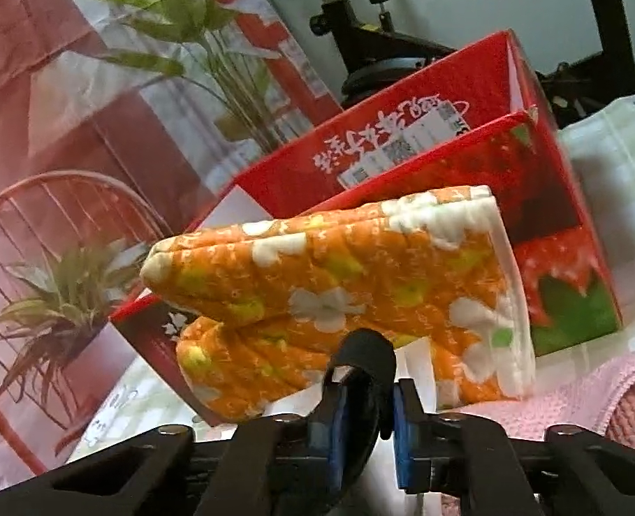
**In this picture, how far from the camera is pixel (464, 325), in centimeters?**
approximately 23.9 centimeters

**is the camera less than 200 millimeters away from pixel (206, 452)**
yes

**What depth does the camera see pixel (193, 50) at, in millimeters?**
approximately 911 millimeters

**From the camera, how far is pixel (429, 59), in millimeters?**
approximately 1068 millimeters

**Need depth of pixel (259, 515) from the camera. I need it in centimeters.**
approximately 6.3 centimeters

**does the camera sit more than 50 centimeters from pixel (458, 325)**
no

